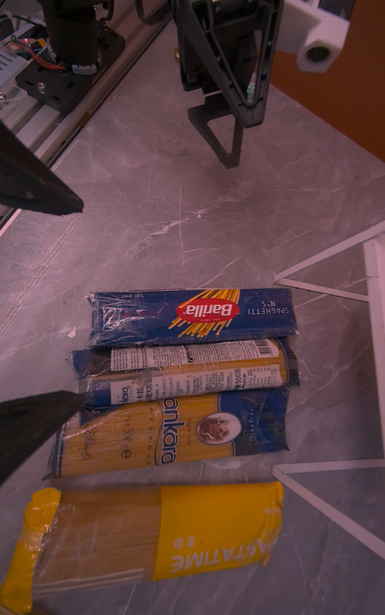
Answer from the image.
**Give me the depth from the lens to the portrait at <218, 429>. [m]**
0.279m.

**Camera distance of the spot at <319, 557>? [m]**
0.309m.

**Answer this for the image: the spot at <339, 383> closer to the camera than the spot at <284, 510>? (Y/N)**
N.

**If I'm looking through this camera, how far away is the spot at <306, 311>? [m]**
0.391m.

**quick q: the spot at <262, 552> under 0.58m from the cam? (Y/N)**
Y.

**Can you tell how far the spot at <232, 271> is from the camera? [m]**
0.367m.

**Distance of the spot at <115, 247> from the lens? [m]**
0.324m.

